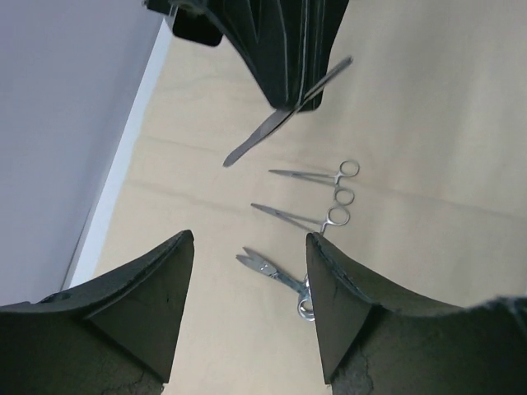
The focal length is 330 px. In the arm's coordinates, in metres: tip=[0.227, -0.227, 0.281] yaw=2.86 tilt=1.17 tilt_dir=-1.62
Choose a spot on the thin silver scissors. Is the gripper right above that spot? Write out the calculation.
Thin silver scissors: pixel (341, 191)
Spot straight below the gripper: (369, 262)
Error right in the picture ≈ -0.029 m
Error up in the picture ≈ 0.089 m
Picture right, in the arm's axes = (cos(yaw), sin(yaw)) = (cos(2.86), sin(2.86)) = (-0.961, 0.278)
Picture up, in the arm's axes = (-sin(yaw), cos(yaw)) = (-0.278, -0.961)
Move = error right * picture right + error up * picture up = -0.029 * (-0.961, 0.278) + 0.089 * (-0.278, -0.961) = (0.003, -0.094) m
Target = tip + move = (0.227, -0.227) + (0.003, -0.094) = (0.230, -0.321) m
Distance to move = sqrt(0.003^2 + (-0.094)^2) = 0.094 m
Lined up (within 0.02 m)? 0.094 >= 0.02, so no
